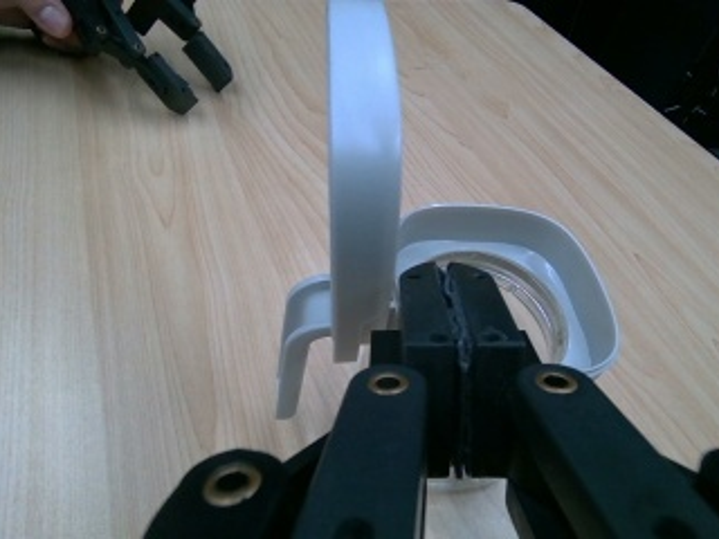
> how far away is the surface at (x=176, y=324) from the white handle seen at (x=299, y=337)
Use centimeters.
Estimated: 12.6 centimeters.
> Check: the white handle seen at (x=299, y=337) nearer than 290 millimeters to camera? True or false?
True.
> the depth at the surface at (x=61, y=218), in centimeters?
29.7 centimeters.
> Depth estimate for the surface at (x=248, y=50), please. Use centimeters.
Roughly 44.9 centimeters.
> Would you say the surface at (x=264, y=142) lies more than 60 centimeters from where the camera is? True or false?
False.
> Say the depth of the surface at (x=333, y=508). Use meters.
I'd estimate 0.050 meters.
